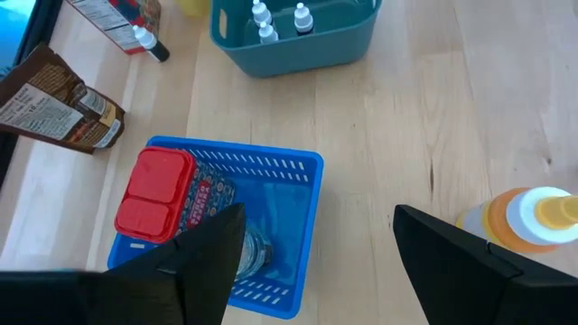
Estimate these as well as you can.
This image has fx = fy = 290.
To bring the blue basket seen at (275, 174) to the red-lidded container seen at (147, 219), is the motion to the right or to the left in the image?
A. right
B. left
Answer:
B
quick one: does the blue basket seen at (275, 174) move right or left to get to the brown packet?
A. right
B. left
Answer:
B
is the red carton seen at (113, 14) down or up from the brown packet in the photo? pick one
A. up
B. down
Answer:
A
